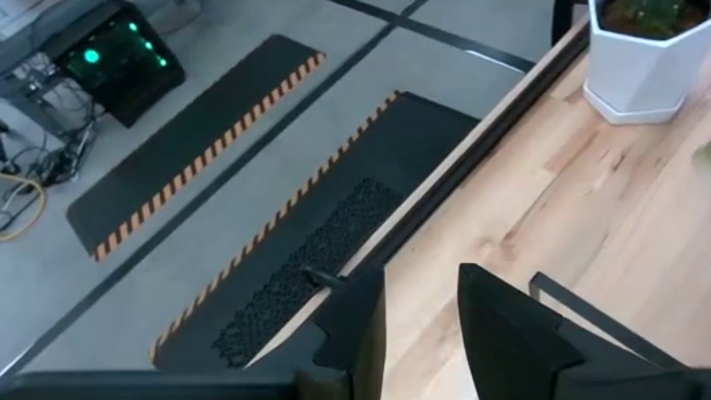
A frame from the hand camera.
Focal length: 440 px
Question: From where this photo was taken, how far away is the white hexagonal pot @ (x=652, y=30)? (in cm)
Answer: 47.2 centimeters.

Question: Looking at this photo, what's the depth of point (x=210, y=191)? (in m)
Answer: 2.085 meters.

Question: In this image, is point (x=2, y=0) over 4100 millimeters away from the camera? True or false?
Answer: False.

